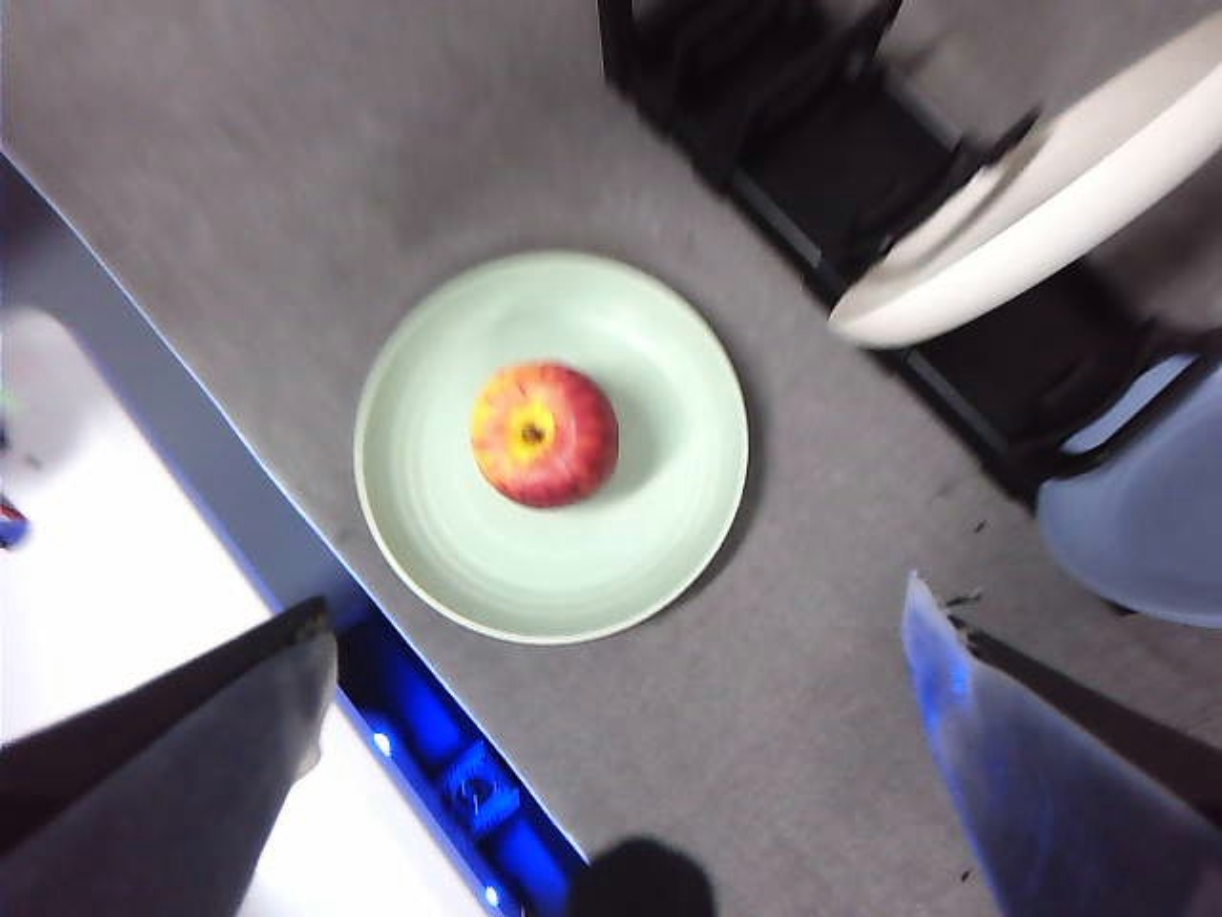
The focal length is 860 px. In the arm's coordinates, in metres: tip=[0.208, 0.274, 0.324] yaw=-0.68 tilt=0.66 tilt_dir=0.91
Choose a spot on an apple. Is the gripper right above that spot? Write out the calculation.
Apple: at (543, 434)
Spot straight below the gripper: (626, 686)
Offset right in the image ≈ -0.039 m
Offset up in the image ≈ 0.107 m
Image right, in the arm's axes = (cos(yaw), sin(yaw)) = (cos(-0.68), sin(-0.68)) = (0.778, -0.629)
Image up, in the arm's axes = (-sin(yaw), cos(yaw)) = (0.629, 0.778)
Move = offset right * image right + offset up * image up = -0.039 * (0.778, -0.629) + 0.107 * (0.629, 0.778) = (0.037, 0.108) m
New position = tip + move = (0.208, 0.274) + (0.037, 0.108) = (0.245, 0.382) m
Distance to move = sqrt(0.037^2 + 0.108^2) = 0.114 m
Lined up (within 0.02 m)? 0.114 >= 0.02, so no
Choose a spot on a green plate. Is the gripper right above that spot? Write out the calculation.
Green plate: at (642, 554)
Spot straight below the gripper: (626, 686)
Offset right in the image ≈ 0.007 m
Offset up in the image ≈ 0.063 m
Image right, in the arm's axes = (cos(yaw), sin(yaw)) = (cos(-0.68), sin(-0.68)) = (0.778, -0.629)
Image up, in the arm's axes = (-sin(yaw), cos(yaw)) = (0.629, 0.778)
Move = offset right * image right + offset up * image up = 0.007 * (0.778, -0.629) + 0.063 * (0.629, 0.778) = (0.045, 0.045) m
New position = tip + move = (0.208, 0.274) + (0.045, 0.045) = (0.253, 0.319) m
Distance to move = sqrt(0.045^2 + 0.045^2) = 0.064 m
Lined up (within 0.02 m)? 0.064 >= 0.02, so no
